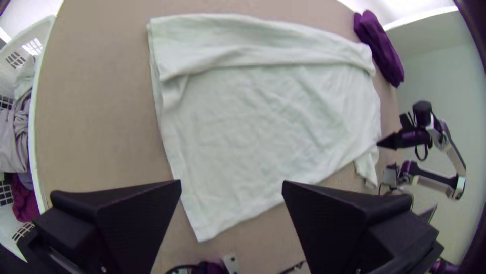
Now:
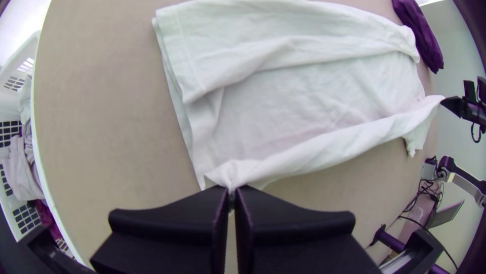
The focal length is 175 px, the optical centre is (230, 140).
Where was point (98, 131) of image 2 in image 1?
[92, 98]
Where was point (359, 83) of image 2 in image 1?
[300, 84]
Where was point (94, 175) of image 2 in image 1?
[80, 133]
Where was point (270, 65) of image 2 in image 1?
[223, 65]
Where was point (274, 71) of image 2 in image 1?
[226, 69]
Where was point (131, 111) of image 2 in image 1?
[120, 86]
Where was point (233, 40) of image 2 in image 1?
[199, 46]
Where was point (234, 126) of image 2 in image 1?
[193, 103]
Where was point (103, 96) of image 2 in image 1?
[101, 73]
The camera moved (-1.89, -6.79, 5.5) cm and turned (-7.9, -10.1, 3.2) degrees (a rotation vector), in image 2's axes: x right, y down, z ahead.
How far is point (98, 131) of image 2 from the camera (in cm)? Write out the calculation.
In image 1: (92, 98)
Lens distortion: too large to triangulate
Estimated depth ≈ 15.6 cm
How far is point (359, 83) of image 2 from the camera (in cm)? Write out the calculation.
In image 1: (300, 84)
Lens distortion: too large to triangulate
Estimated depth ≈ 20.3 cm
